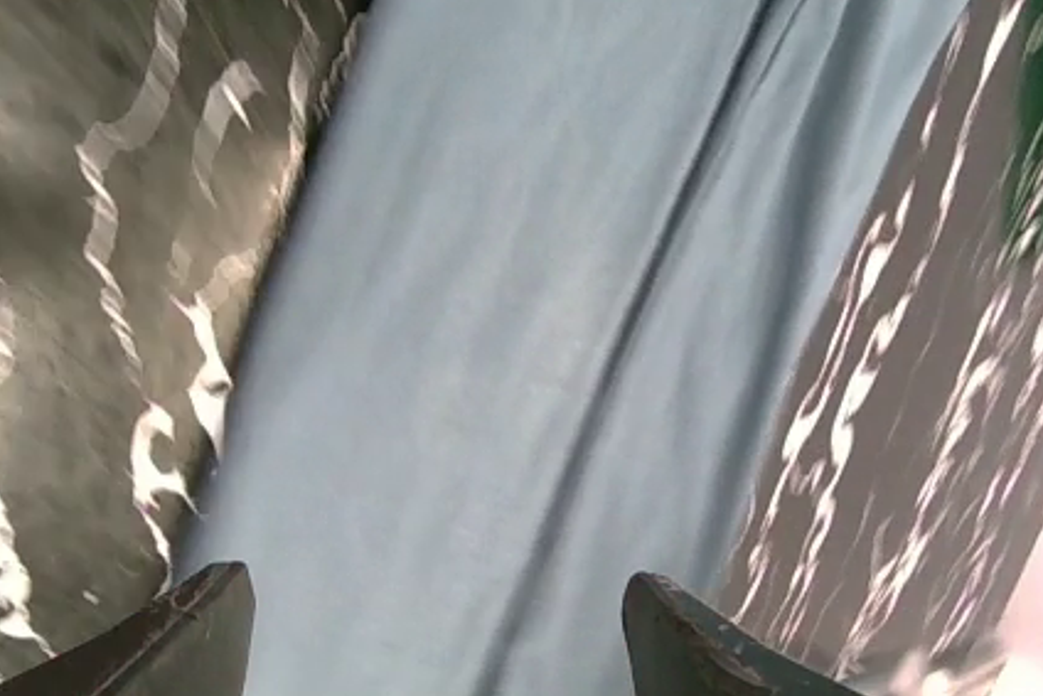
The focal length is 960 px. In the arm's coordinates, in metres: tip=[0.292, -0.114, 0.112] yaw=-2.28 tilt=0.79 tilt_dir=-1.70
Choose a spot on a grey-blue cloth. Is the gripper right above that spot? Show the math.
Grey-blue cloth: at (633, 87)
Where the gripper would land: (155, 391)
Error right in the picture ≈ 0.151 m
Error up in the picture ≈ 0.058 m
Picture right, in the arm's axes = (cos(yaw), sin(yaw)) = (cos(-2.28), sin(-2.28)) = (-0.651, -0.759)
Picture up, in the arm's axes = (-sin(yaw), cos(yaw)) = (0.759, -0.651)
Move = error right × picture right + error up × picture up = 0.151 × (-0.651, -0.759) + 0.058 × (0.759, -0.651) = (-0.054, -0.152) m
New position = tip + move = (0.292, -0.114) + (-0.054, -0.152) = (0.238, -0.266) m
Distance to move = √((-0.054)² + (-0.152)²) = 0.161 m
Lined up (within 0.02 m)? 0.161 ≥ 0.02, so no
